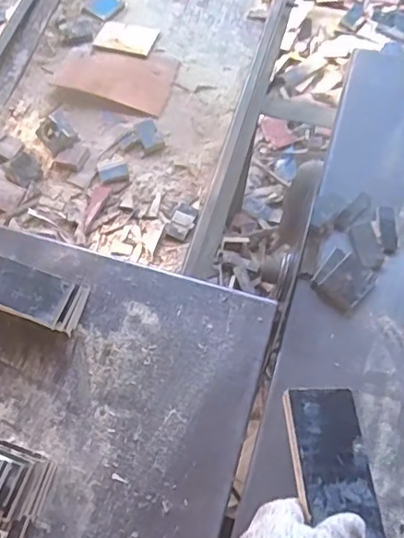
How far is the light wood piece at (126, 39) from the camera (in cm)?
103.8
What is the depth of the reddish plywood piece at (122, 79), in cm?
100.9
